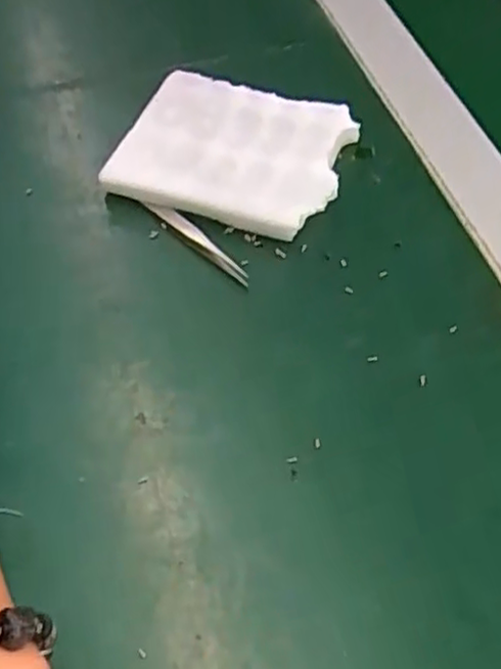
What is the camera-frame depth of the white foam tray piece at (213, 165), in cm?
45.2
